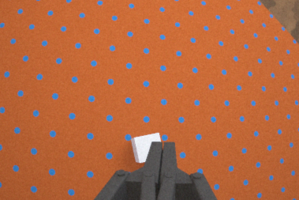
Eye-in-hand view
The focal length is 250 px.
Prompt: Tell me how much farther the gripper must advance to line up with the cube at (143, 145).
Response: 2.3 in.

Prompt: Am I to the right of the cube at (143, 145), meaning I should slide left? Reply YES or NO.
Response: YES.

